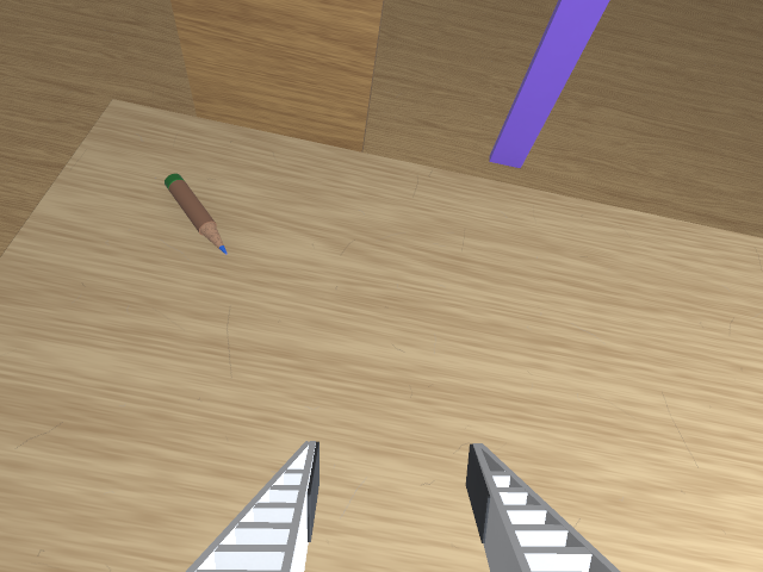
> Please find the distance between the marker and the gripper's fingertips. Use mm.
349
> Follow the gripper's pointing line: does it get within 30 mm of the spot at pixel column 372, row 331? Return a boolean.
false
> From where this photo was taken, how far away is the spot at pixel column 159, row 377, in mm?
367
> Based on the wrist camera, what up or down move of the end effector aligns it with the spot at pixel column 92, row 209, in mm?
up by 38
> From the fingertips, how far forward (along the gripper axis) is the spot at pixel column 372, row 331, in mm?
252
